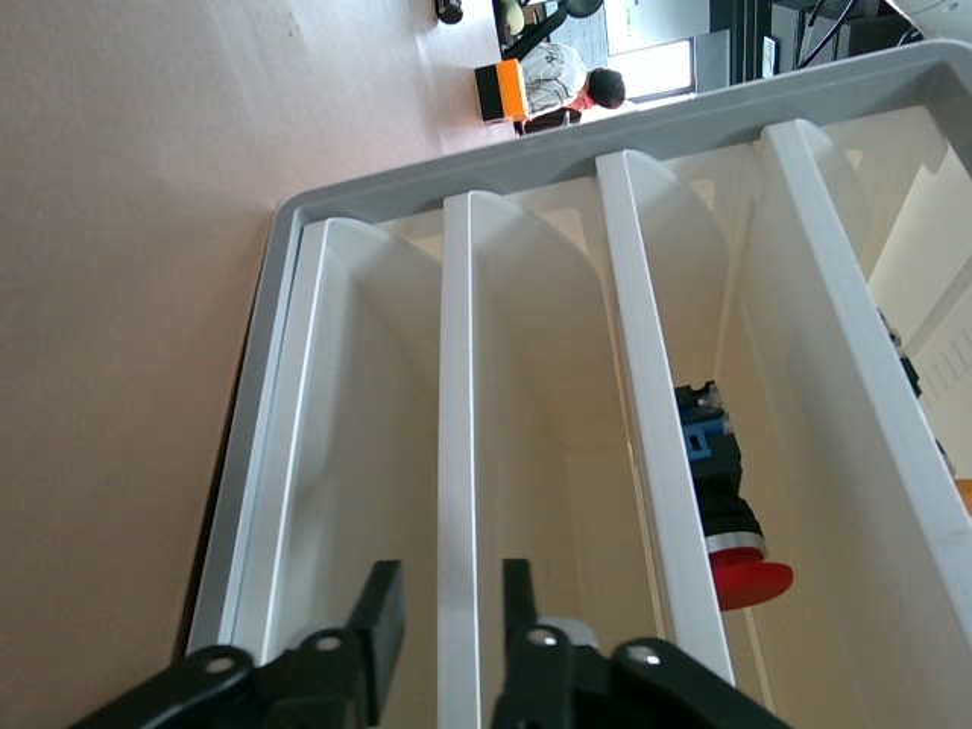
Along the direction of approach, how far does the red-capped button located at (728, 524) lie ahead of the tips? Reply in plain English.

Only counting the approach direction, the red-capped button located at (728, 524) is forward of the fingertip plane by 3.3cm.

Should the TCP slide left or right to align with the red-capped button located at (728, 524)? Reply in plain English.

To bring the tool in line with the red-capped button located at (728, 524), nudge it right.

